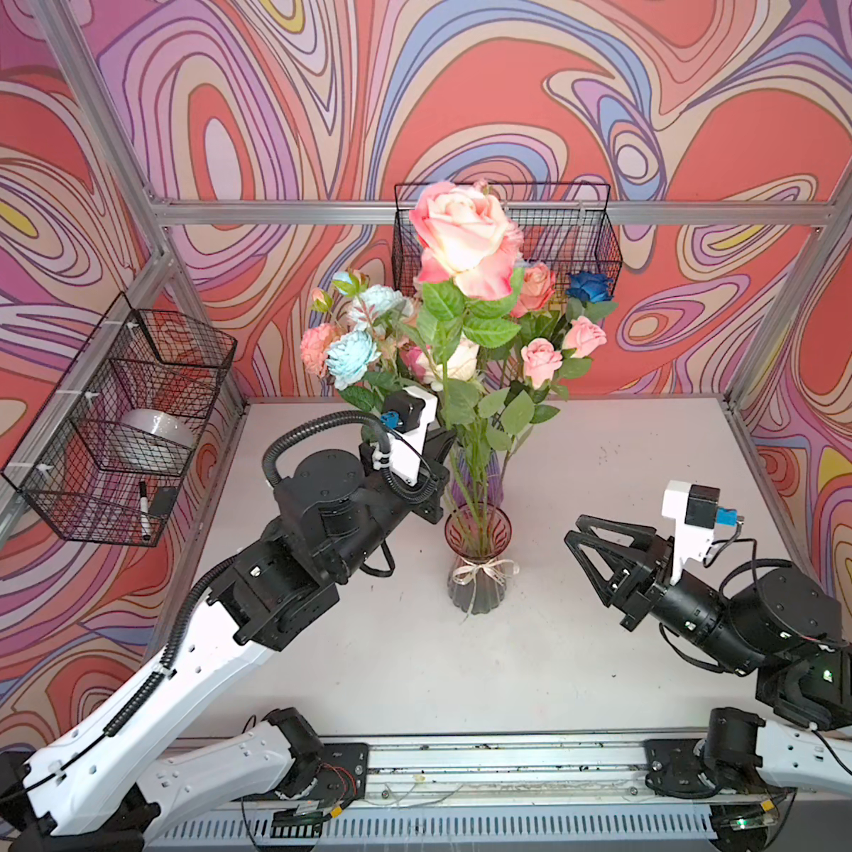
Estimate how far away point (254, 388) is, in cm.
125.2
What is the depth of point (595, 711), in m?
0.806
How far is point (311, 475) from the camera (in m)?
0.427
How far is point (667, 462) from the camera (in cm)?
112.2
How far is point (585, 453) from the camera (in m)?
1.133
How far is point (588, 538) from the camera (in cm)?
52.0
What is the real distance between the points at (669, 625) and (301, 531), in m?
0.359
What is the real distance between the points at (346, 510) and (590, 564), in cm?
25.6
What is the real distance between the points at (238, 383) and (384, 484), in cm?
86.8
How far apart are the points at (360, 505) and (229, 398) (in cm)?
93.6
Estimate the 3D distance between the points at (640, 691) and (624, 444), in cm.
51.6
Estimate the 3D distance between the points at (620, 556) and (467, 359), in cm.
29.8
